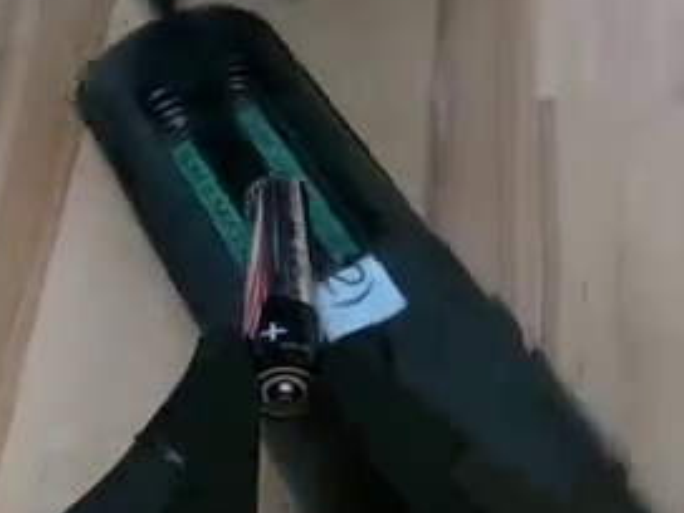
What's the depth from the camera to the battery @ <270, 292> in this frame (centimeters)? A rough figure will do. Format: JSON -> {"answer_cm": 10}
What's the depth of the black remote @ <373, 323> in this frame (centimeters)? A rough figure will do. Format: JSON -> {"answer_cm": 12}
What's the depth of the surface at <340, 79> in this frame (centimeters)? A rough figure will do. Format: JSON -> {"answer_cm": 16}
